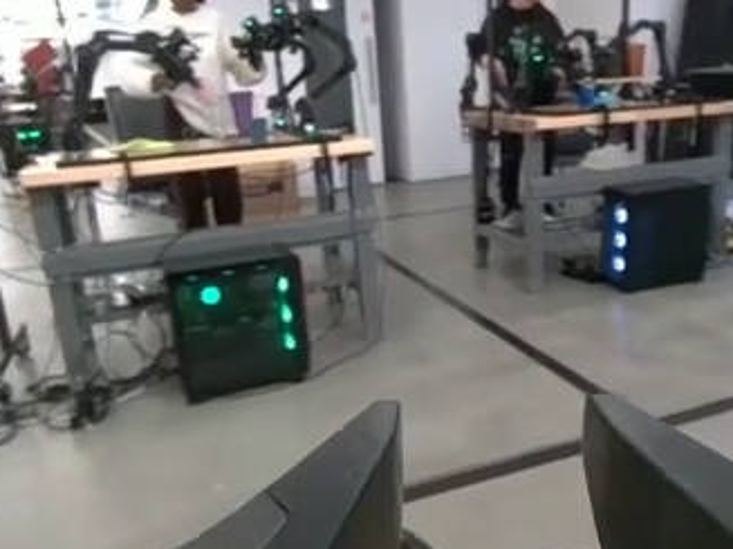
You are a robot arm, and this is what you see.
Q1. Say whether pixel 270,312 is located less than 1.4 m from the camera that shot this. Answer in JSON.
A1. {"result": false}

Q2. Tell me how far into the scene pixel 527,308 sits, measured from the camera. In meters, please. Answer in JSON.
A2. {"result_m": 3.31}

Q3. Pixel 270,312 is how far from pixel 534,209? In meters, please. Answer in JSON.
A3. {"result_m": 1.45}

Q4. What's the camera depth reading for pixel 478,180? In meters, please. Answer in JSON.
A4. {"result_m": 3.90}

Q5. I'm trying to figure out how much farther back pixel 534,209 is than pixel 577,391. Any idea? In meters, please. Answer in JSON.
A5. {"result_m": 0.97}

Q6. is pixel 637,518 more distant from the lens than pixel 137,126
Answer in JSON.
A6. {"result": false}

